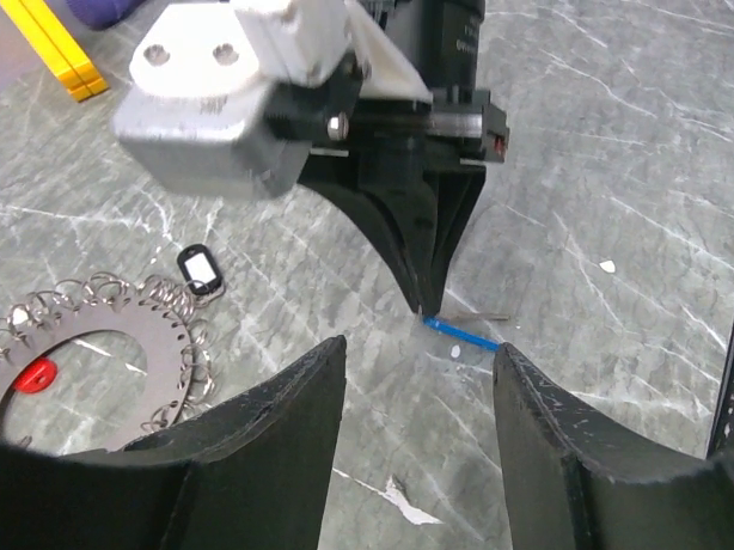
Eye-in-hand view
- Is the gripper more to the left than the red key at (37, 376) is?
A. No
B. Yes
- A
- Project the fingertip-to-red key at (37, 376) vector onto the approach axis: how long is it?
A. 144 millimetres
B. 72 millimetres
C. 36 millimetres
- B
